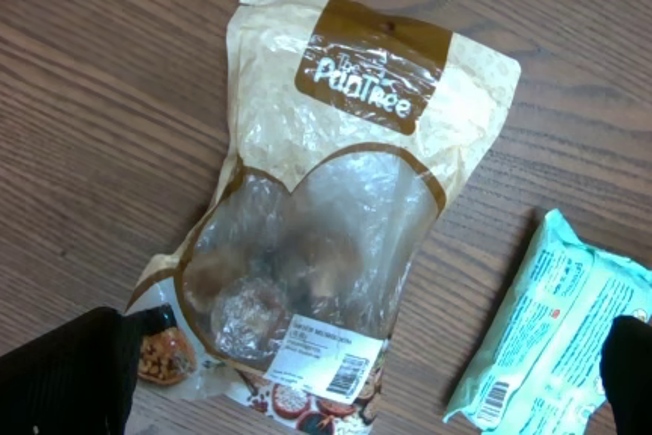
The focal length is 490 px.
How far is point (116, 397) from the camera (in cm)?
9.2
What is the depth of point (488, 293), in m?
0.280
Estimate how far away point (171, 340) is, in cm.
23.0
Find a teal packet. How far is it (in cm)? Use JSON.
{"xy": [530, 391], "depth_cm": 26.3}
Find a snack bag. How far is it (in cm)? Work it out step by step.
Position in the image: (372, 95)
Opposite edges: (246, 405), (386, 17)
Size in the image = √((386 - 246)² + (405 - 17)²) = 412 px
Physical size ≈ 20.7 cm
Depth = focal length · physical size / size in the image = 490 · 20.7 / 412 = 24.6 cm
